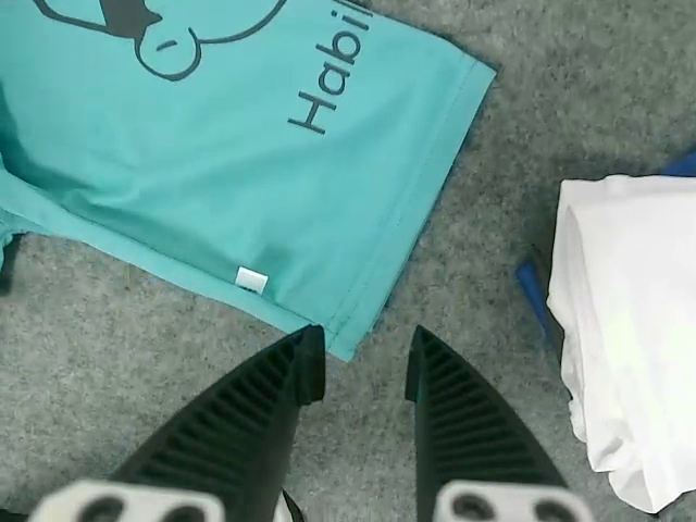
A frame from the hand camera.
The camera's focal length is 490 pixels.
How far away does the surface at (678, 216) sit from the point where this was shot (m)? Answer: 0.20m
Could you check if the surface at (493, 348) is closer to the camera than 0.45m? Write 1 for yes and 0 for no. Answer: 1
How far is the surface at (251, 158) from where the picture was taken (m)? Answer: 0.23m
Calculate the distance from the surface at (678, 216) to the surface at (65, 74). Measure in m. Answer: 0.27m
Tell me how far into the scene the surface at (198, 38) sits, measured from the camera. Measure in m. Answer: 0.22m
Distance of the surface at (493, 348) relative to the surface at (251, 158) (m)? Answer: 0.16m
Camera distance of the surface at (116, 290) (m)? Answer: 0.24m
